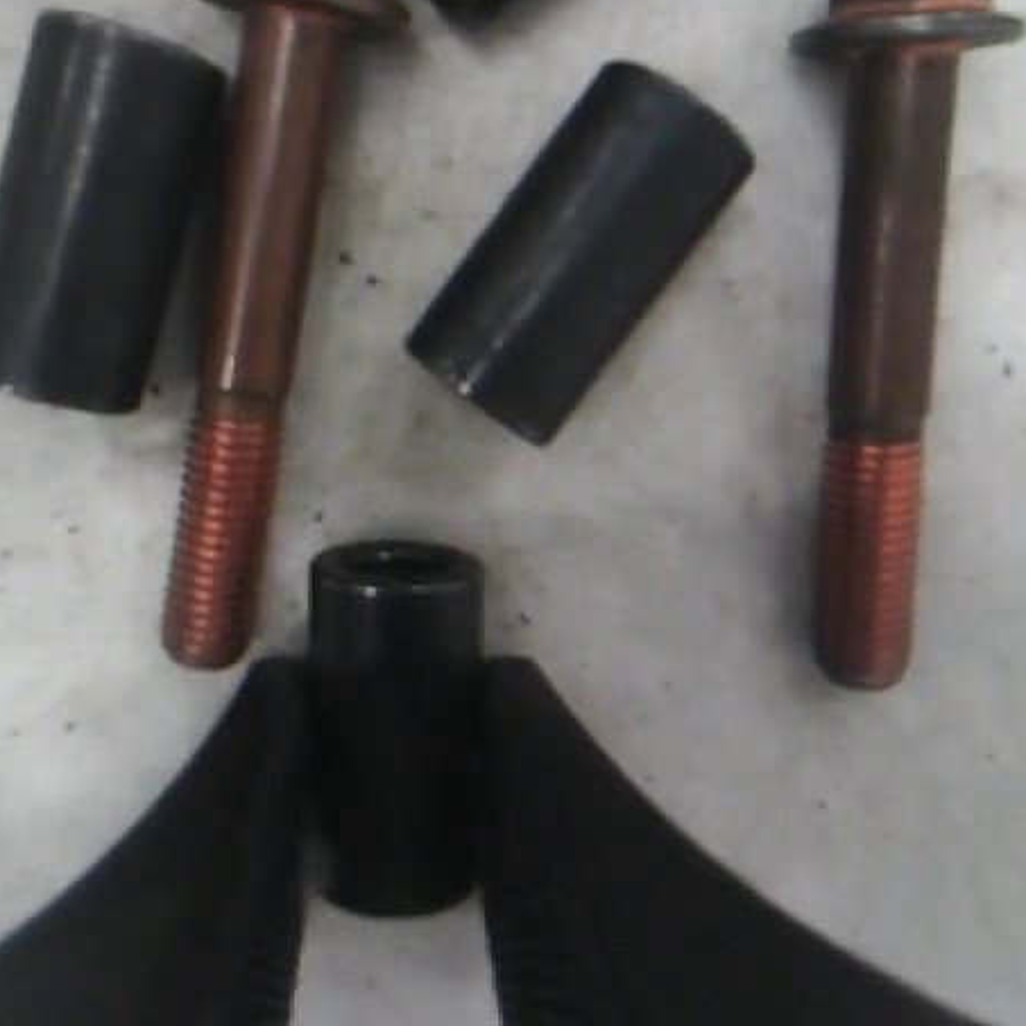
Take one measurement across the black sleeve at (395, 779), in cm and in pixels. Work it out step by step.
Real size ~ 3.5 cm
Edge pixels: (395, 540), (395, 913)
Size in the image = 913 - 540 = 373 px
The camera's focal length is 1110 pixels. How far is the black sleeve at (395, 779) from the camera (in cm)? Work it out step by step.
Distance from the camera = focal length * real size / size in the image = 1110 * 3.5 / 373 = 10.4 cm
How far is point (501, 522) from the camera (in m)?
0.12
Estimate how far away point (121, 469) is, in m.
0.12
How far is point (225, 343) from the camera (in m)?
0.11
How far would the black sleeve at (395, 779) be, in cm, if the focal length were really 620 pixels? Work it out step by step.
Distance from the camera = focal length * real size / size in the image = 620 * 3.5 / 373 = 5.8 cm
